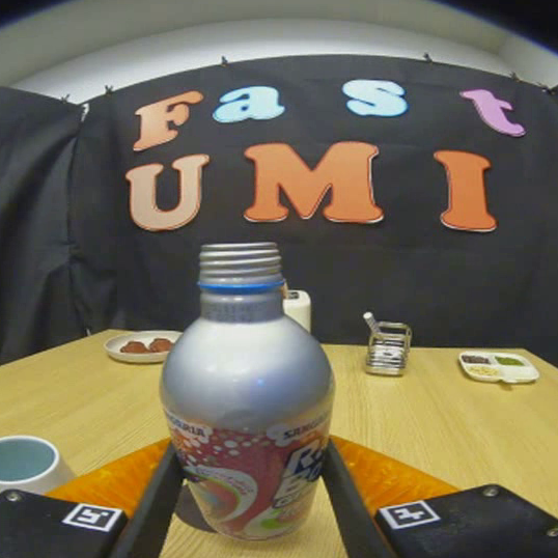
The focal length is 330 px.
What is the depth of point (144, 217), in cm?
106.8
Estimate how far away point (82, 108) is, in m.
1.088
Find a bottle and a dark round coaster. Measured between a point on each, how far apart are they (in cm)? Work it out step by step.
Bottle: pixel (245, 377), depth ≈ 10.2 cm
Dark round coaster: pixel (189, 514), depth ≈ 24.6 cm
Difference across the image ≈ 19.0 cm
Depth difference = 24.6 − 10.2 = 14.4 cm
Distance = √(difference across the image² + depth difference²) = √(19.0² + 14.4²) = 23.8 cm
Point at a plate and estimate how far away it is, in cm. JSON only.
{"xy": [152, 356], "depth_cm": 71.1}
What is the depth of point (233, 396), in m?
0.101
